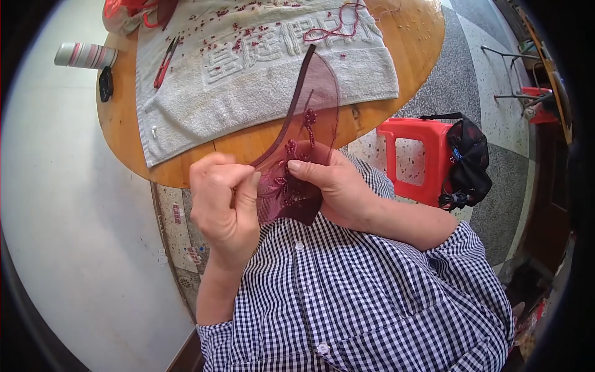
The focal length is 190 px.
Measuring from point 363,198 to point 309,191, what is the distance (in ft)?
0.236

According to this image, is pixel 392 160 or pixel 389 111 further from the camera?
pixel 392 160

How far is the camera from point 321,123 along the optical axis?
235mm

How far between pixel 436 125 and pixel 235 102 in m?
0.585

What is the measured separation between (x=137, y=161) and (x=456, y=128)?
840 mm

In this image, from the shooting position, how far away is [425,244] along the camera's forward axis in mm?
210

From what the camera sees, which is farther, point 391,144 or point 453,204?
point 391,144

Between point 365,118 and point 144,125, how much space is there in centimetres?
37.2

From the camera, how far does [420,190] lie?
57.8 cm

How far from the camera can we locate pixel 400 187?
727mm

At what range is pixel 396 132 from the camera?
0.707m

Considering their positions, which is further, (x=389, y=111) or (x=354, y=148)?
(x=354, y=148)

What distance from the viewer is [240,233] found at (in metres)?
0.163

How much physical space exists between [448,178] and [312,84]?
1.650 feet

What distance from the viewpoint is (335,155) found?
8.13 inches

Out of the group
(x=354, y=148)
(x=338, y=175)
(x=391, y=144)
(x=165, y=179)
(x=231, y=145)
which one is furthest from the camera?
(x=354, y=148)

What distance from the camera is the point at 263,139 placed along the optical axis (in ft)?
0.817

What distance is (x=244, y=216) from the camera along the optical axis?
6.65 inches

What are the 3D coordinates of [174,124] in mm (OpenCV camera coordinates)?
(-184, -100, 250)

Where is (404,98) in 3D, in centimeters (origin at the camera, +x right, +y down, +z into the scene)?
(15.8, -12.3, 20.9)

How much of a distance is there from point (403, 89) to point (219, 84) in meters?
0.259

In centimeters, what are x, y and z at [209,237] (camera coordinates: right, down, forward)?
(-7.0, 4.3, 15.0)

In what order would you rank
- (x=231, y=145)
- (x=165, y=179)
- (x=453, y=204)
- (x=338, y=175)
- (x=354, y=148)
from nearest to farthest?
(x=338, y=175)
(x=231, y=145)
(x=165, y=179)
(x=453, y=204)
(x=354, y=148)
